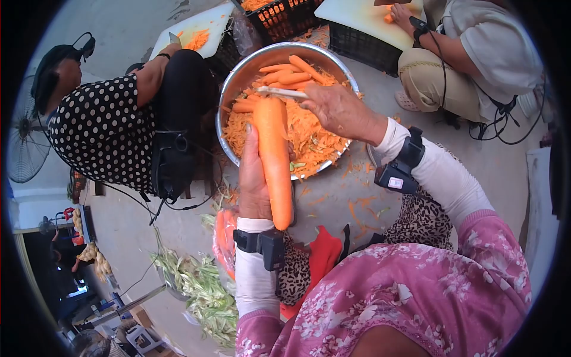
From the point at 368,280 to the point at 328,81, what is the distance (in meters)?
0.693

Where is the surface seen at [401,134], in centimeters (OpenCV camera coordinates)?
(16.3, -5.6, 21.8)

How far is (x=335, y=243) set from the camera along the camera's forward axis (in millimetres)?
523

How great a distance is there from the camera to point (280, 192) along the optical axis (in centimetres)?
26.8

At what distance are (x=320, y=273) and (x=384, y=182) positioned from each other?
275 mm

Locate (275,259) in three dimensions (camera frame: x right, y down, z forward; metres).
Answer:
(-0.018, 0.130, 0.257)

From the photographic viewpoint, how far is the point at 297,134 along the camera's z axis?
572 millimetres

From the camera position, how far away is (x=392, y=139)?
0.220m

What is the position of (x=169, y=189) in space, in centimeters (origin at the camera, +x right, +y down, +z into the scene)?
(-39.7, 5.4, 52.7)

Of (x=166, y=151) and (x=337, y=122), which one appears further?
(x=166, y=151)

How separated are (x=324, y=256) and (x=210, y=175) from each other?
2.102ft

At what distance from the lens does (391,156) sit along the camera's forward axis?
9.29 inches

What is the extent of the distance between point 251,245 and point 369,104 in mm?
715

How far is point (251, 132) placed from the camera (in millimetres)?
265

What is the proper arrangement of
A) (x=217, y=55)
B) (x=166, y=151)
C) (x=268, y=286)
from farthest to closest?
(x=217, y=55) > (x=166, y=151) > (x=268, y=286)

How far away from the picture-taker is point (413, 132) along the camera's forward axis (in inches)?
8.57

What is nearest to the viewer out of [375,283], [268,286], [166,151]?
[375,283]

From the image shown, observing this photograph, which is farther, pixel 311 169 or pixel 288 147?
pixel 311 169

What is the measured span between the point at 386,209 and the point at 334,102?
614 mm

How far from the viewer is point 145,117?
41.5 cm

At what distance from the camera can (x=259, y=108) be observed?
272 mm

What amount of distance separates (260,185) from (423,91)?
477mm
